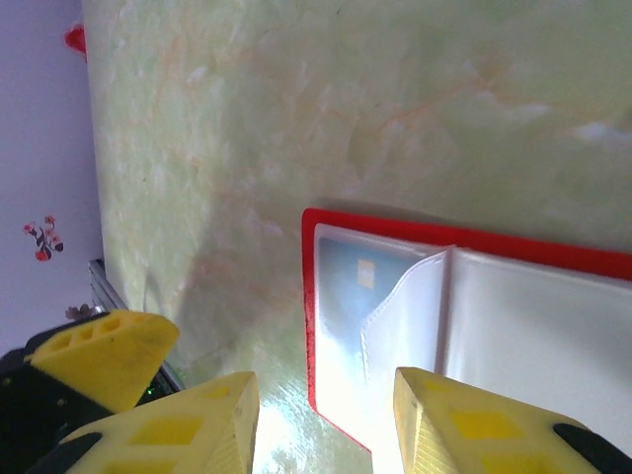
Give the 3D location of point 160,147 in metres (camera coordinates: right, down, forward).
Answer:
(-0.132, -0.075, 0.319)

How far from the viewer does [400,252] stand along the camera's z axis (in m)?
0.139

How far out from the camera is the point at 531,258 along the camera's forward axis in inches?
4.43

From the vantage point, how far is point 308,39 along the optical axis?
17.0cm

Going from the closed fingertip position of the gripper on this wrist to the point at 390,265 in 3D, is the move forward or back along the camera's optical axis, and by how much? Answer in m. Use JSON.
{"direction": "forward", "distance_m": 0.049}

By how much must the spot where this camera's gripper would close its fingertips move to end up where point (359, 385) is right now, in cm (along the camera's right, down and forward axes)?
(1.6, 2.8, 7.4)

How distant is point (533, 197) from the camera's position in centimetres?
11.1

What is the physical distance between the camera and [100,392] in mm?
190

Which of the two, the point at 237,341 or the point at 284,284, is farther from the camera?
the point at 237,341

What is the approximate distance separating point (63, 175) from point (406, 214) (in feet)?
1.920

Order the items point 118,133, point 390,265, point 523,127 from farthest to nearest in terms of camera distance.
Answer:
1. point 118,133
2. point 390,265
3. point 523,127

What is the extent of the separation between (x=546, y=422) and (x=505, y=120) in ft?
0.275

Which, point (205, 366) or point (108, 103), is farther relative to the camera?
point (108, 103)

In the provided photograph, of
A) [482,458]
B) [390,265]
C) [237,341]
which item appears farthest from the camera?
[237,341]

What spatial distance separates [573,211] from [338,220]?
85 mm

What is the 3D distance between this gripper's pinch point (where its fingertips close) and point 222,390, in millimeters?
26

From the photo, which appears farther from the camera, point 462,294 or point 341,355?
point 341,355

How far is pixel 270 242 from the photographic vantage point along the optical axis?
216mm

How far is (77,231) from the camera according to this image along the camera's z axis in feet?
1.943

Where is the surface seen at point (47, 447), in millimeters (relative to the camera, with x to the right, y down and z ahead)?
(-128, 99, 180)

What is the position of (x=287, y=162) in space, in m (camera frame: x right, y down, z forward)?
(-0.016, -0.038, 0.194)

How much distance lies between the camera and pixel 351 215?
0.163 metres

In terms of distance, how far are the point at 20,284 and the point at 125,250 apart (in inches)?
10.15

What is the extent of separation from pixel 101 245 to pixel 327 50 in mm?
588

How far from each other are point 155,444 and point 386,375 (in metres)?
0.107

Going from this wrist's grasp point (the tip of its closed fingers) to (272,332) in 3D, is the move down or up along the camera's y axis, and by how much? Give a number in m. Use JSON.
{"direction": "down", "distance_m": 0.020}

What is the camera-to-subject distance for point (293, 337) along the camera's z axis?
212 millimetres
